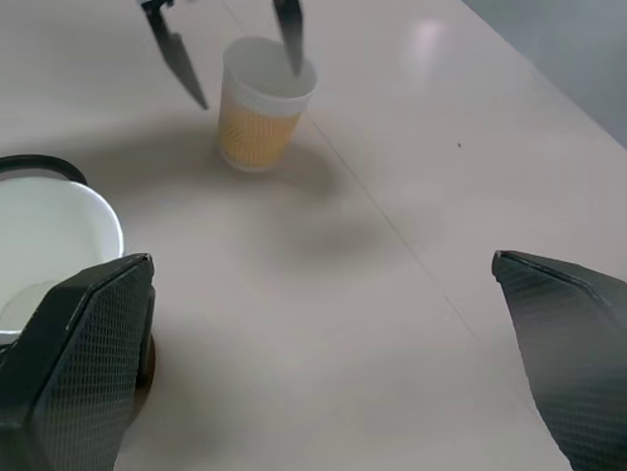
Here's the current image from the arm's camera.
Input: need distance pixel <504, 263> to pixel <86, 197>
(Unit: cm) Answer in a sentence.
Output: Measured in 3D, the distance from pixel <504, 263> to pixel <86, 197> is 18.6 centimeters.
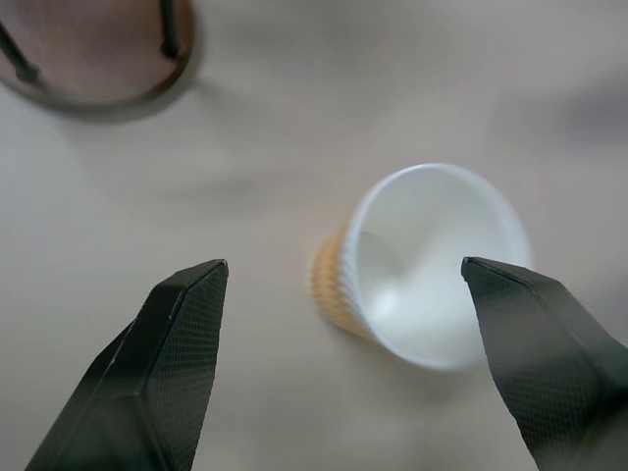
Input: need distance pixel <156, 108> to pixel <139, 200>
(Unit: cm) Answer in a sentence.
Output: Measured in 3D, the distance from pixel <156, 108> to pixel <139, 200> is 5.2 centimeters.
